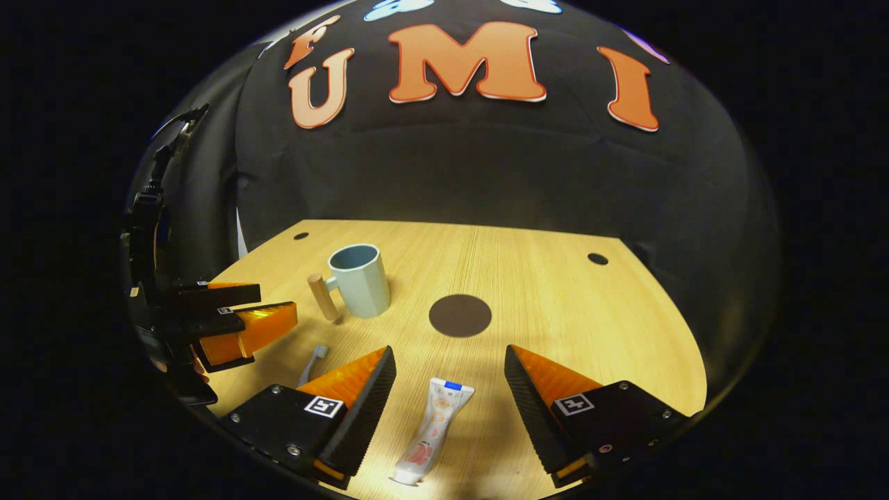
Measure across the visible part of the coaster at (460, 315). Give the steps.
Actual span: about 10.1 cm
Edges: (428, 316), (491, 316)
Span in the image = 491 - 428 = 63 px
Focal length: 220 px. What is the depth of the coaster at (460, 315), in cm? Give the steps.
Depth = focal length * actual span / span in the image = 220 * 10.1 / 63 = 35.3 cm
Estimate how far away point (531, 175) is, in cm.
51.7
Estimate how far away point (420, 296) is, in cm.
38.8
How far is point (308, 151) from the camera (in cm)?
55.6
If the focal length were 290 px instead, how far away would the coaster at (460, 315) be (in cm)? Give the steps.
Depth = focal length * actual span / span in the image = 290 * 10.1 / 63 = 46.5 cm
